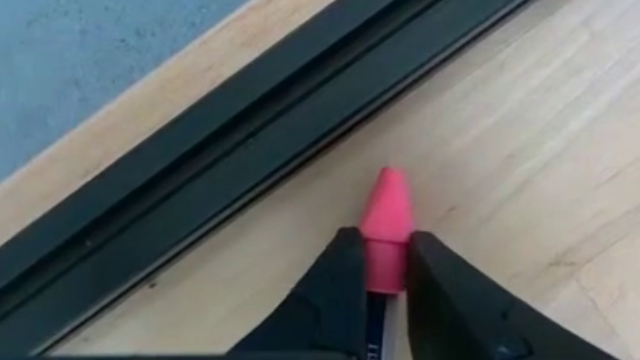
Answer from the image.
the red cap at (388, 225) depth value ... 10.4 cm.
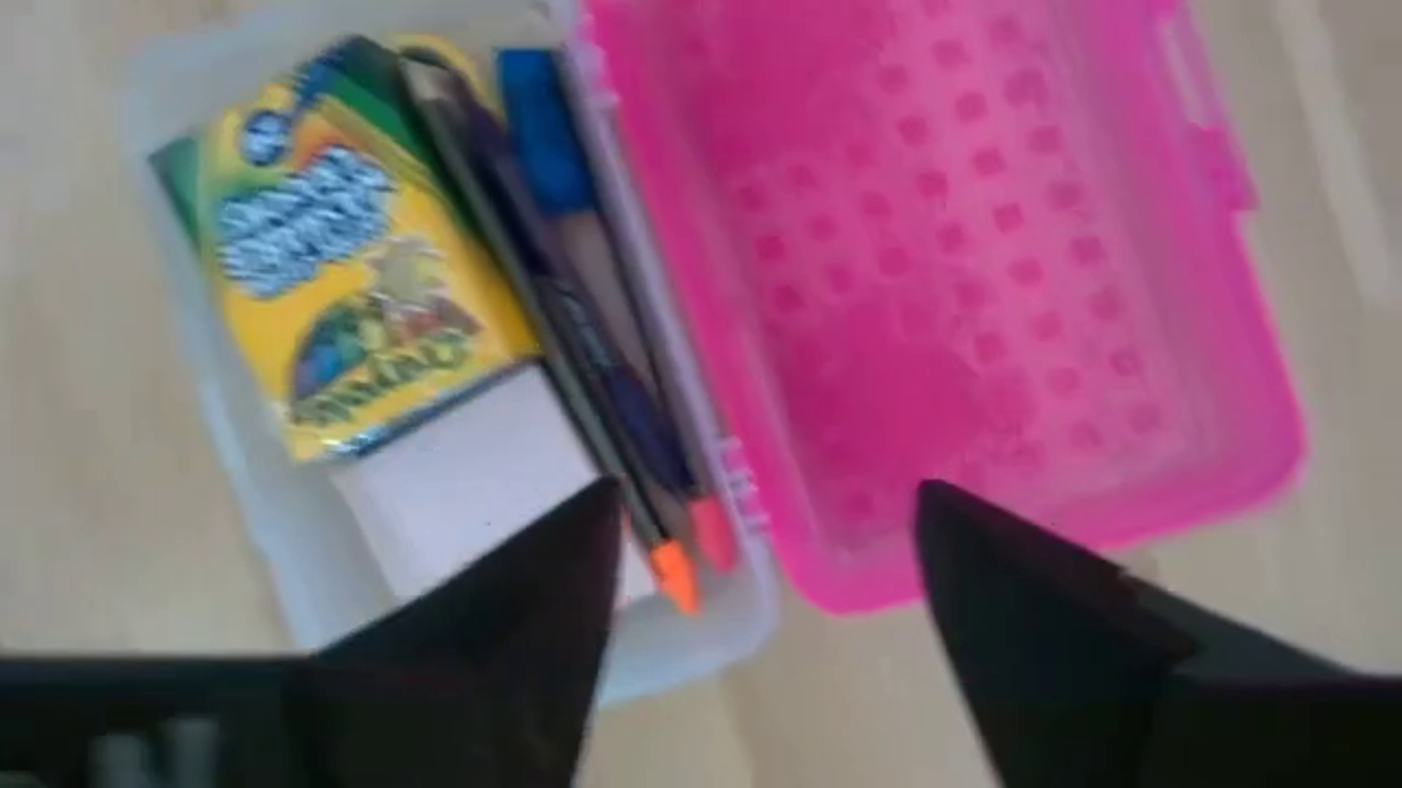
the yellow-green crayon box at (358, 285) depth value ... 18.8 cm.
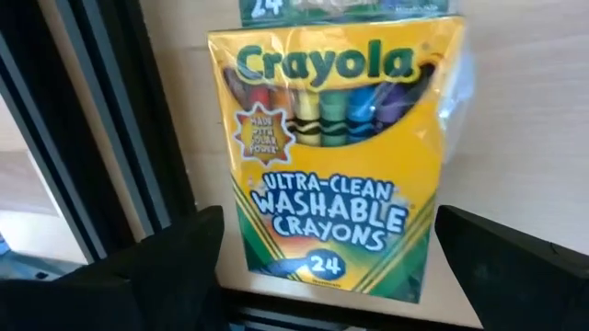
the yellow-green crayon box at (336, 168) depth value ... 9.6 cm.
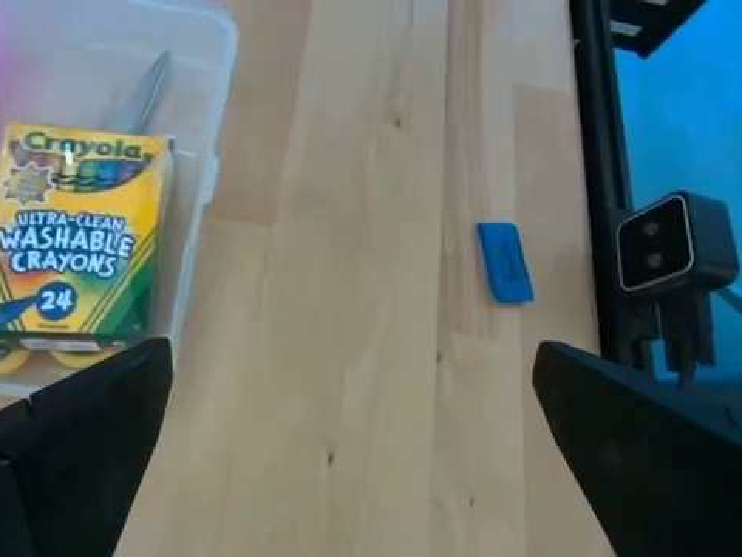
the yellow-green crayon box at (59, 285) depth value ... 20.2 cm.
